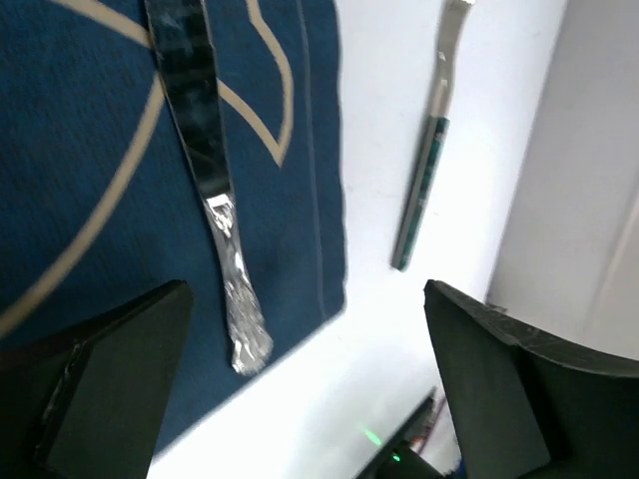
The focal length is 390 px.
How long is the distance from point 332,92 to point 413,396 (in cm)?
42.2

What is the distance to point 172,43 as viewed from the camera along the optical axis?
12.2cm

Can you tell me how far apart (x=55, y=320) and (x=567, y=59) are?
519 millimetres

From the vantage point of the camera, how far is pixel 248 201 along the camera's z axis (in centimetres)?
16.9

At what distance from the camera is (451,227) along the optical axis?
35.6 centimetres

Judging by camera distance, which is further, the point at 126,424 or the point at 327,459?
the point at 327,459

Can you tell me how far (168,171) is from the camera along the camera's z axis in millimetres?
138

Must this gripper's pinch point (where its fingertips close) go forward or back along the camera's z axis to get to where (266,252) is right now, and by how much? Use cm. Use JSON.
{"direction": "forward", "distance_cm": 4.0}

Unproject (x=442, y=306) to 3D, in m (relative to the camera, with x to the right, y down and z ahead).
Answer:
(0.040, 0.020, 0.129)

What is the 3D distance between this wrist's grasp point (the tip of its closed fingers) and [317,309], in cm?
9.7

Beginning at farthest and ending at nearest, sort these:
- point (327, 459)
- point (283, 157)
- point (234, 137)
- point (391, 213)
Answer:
point (327, 459) > point (391, 213) > point (283, 157) > point (234, 137)

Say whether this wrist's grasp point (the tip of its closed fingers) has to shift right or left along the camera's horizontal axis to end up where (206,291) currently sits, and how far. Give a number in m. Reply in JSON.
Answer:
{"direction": "left", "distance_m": 0.046}

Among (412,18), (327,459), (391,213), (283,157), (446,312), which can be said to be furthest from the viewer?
(327,459)

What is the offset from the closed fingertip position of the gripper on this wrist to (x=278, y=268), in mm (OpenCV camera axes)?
(-17, -4, 51)

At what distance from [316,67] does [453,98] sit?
0.139 m

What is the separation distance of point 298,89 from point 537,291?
554mm

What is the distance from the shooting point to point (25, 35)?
0.097m

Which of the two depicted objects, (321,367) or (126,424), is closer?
(126,424)

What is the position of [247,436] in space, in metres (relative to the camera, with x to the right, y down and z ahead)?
(-0.049, 0.125, 0.252)

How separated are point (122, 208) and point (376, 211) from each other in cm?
16.0

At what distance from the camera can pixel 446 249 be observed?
0.370 meters

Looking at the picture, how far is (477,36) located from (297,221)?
7.12 inches

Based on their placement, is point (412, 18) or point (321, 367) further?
point (321, 367)

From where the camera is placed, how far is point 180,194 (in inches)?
5.72

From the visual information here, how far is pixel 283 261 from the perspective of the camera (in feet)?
0.662

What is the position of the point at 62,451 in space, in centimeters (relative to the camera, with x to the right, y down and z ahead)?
(-5.1, 4.1, 7.6)

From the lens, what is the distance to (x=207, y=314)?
179mm
